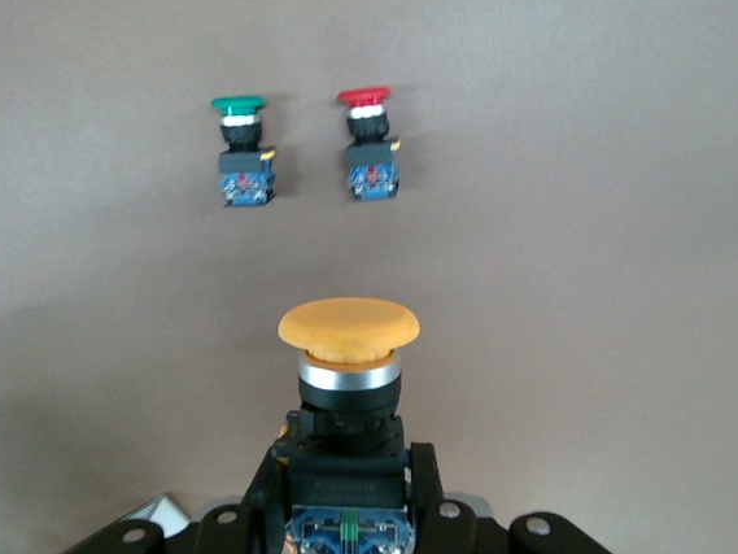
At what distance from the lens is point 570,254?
401 millimetres

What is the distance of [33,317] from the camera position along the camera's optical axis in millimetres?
466

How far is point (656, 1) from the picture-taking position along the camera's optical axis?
0.338 metres

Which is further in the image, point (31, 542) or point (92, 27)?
point (31, 542)

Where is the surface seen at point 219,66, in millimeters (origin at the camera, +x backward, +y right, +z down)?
(-380, -111, -157)

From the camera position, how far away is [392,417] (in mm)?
148

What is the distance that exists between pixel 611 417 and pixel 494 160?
10.15 inches

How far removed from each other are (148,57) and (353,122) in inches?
6.54

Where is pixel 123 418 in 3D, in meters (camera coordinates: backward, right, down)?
(-0.495, -0.241, 0.139)

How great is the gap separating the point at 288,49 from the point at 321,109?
0.155ft

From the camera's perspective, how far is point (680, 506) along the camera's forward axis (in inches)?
18.51

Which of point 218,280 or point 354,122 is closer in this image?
point 354,122

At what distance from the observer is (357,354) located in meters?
0.135

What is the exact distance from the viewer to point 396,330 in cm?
13.9

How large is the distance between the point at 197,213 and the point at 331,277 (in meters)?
0.122

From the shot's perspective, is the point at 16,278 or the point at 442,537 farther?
the point at 16,278

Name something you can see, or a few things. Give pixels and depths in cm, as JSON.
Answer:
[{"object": "yellow button", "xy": [348, 352], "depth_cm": 13.4}]

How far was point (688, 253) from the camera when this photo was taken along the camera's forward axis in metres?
0.391
